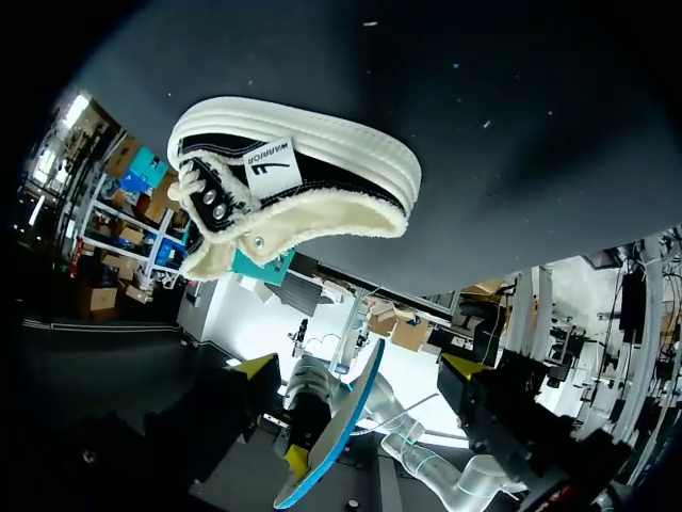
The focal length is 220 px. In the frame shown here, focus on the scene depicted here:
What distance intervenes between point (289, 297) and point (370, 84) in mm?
3266

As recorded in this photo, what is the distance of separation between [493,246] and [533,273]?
1.928 m

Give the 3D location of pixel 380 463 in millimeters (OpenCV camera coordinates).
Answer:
(346, 2612, 2219)

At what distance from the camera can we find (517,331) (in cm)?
142.5

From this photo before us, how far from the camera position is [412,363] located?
2.919 meters

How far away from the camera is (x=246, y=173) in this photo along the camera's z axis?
12.2cm

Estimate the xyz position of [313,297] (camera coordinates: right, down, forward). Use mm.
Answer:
(-592, 353, 3126)

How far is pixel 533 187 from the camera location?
0.102 m

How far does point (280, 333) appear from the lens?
3.176 m

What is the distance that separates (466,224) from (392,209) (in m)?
0.098

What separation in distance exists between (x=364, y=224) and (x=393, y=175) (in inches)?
2.15

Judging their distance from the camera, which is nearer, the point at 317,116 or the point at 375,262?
the point at 317,116

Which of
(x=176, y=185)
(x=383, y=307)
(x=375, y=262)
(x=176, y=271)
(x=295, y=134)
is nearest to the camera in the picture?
(x=295, y=134)

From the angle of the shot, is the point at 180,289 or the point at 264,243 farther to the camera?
the point at 180,289

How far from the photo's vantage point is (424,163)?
0.138 m

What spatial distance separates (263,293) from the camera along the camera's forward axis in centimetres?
318.3

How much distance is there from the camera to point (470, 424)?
2.41 inches

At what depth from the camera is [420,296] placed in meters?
0.701

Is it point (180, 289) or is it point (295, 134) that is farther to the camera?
point (180, 289)

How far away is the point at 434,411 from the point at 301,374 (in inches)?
134.86

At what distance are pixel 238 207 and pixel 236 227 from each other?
0.014 metres

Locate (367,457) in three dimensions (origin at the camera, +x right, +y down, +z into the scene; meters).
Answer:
(0.151, 2.424, 2.199)

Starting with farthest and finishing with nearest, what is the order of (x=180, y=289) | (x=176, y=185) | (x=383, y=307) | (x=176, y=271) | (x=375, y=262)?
(x=180, y=289) > (x=176, y=271) > (x=383, y=307) > (x=375, y=262) > (x=176, y=185)
